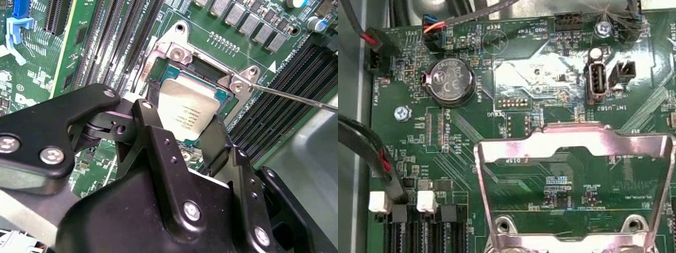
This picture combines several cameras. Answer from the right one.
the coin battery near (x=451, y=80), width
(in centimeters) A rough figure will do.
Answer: 2
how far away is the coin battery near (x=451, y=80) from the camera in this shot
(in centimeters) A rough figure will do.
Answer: 17
